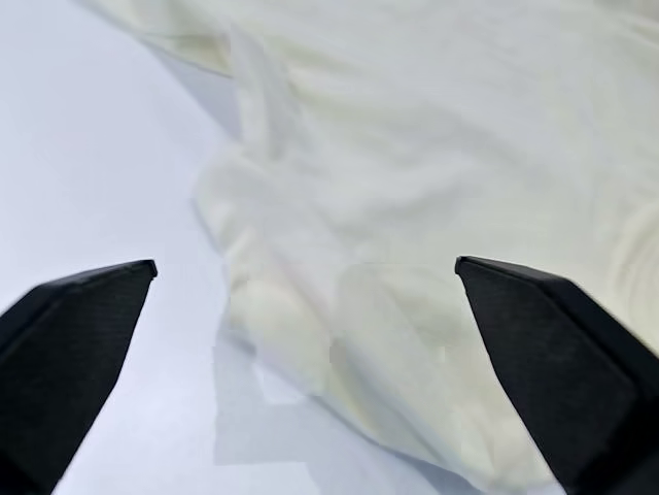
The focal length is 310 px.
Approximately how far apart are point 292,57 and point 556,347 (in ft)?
0.75

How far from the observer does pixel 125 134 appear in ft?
0.61

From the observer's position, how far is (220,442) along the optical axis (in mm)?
138

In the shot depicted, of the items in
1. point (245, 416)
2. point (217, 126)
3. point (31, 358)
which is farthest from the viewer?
point (217, 126)

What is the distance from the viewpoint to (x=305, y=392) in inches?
5.83

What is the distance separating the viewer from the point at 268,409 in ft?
0.48

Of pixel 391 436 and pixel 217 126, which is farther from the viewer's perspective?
pixel 217 126

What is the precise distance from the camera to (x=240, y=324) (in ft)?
0.51

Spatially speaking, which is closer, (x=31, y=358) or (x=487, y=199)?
(x=31, y=358)

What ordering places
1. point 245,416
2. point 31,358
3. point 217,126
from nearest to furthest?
point 31,358 → point 245,416 → point 217,126

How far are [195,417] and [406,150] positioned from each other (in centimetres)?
18.9

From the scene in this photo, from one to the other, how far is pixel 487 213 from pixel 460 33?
15.2 cm

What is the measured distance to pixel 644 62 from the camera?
25.4 cm

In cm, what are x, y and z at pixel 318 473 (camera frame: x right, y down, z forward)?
(-0.5, 9.4, 13.9)

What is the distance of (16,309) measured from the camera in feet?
0.20

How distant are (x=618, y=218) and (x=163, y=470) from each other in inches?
11.33

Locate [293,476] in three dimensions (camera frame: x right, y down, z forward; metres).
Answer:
(-0.016, 0.095, 0.138)

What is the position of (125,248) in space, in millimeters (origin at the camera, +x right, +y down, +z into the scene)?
(-107, -8, 163)

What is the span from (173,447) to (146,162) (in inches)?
5.89

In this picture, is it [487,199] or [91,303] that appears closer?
[91,303]

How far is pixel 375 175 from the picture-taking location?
192 millimetres

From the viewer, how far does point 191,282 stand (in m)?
0.16

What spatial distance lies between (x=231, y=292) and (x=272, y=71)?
0.496 ft
